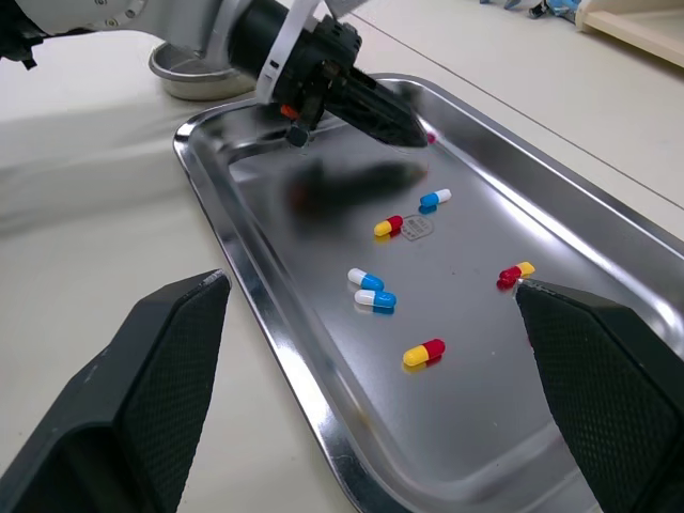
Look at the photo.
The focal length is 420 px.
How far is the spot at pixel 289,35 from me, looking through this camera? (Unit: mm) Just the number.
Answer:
235
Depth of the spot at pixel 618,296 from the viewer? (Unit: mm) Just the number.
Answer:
229
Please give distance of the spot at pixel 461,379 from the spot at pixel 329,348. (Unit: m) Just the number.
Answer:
0.063
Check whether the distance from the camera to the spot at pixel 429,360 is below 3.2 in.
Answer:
No.
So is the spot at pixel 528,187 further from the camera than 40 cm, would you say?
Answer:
No.
